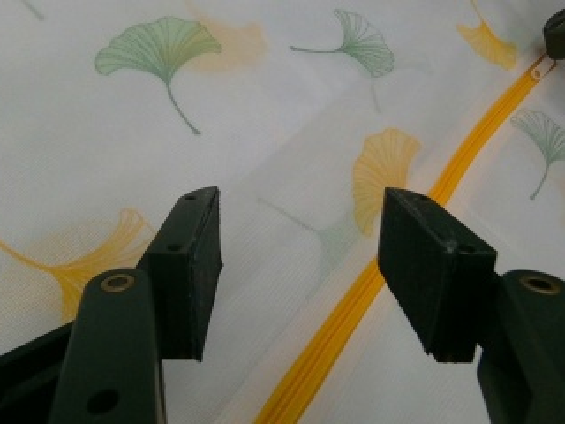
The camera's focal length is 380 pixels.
Depth of the spot at pixel (11,68) from the viewer (m)? Number only. 0.146
From where this photo was taken, how far away is the spot at pixel (110,99) (m)? Number only. 0.155
Tell me the distance between the camera and the spot at pixel (101,165). Use m. Number only. 0.145
Figure out whether the spot at pixel (90,76) or the spot at pixel (112,265) is nearer the camera. spot at pixel (112,265)
What is the distance between the camera and the spot at pixel (230,246) (m)? Number only. 0.151
